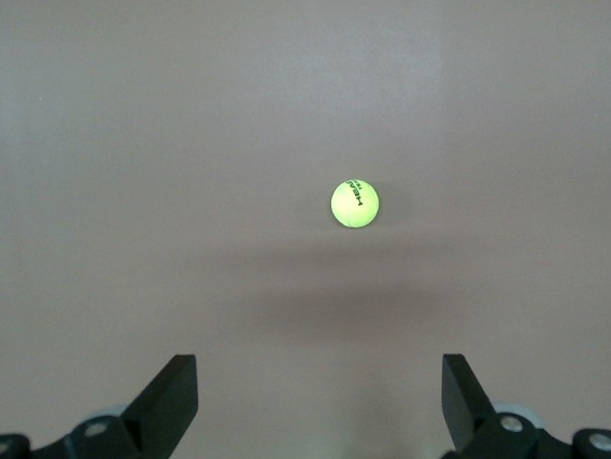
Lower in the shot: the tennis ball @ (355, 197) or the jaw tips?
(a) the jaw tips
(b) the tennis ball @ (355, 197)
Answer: (a)
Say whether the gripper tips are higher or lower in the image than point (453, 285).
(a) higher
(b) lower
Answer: (b)
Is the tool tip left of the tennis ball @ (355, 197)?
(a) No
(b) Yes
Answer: (b)
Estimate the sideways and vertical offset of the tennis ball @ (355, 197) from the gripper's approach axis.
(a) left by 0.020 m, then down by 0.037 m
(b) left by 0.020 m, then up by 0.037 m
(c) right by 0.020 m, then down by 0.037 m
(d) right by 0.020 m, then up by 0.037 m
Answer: (d)
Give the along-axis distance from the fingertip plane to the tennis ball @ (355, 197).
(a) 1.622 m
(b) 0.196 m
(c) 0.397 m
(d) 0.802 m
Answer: (c)
